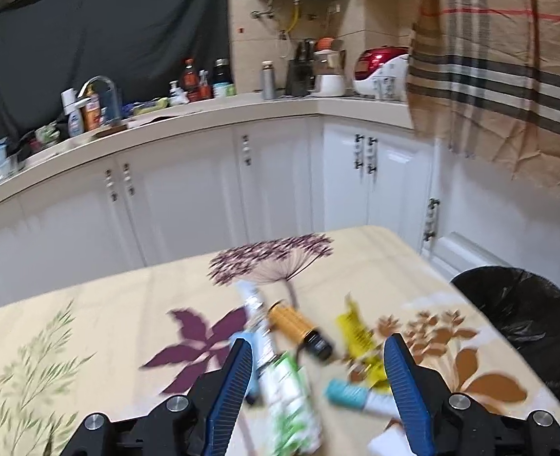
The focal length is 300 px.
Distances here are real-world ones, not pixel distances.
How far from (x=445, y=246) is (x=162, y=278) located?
0.645m

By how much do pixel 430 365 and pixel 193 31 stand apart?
5.601ft

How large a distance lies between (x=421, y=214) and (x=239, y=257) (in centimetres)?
55.3

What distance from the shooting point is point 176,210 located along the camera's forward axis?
1.070m

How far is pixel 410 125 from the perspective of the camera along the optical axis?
0.668 meters

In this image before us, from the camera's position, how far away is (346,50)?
134.1 cm

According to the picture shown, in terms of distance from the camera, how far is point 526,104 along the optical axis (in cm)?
33.4

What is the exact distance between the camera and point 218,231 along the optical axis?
1174 mm

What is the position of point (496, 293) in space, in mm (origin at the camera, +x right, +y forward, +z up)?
(390, 430, -107)

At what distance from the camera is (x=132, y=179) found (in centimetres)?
96.2

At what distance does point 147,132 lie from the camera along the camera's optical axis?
90.5 cm

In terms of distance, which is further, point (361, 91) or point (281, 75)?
point (281, 75)

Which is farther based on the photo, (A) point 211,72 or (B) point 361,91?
(A) point 211,72

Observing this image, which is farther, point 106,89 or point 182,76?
point 182,76

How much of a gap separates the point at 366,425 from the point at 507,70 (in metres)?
0.563

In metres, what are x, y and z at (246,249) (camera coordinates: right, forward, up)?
(-0.047, 0.415, -0.029)

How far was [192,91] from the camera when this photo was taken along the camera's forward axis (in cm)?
143.8

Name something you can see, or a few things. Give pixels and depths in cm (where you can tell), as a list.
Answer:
- orange tube [298, 327]: 24.8 cm
- plaid cloth [556, 77]
- flowered table [84, 332]: 29.0 cm
- yellow wrapper [357, 339]: 22.6 cm
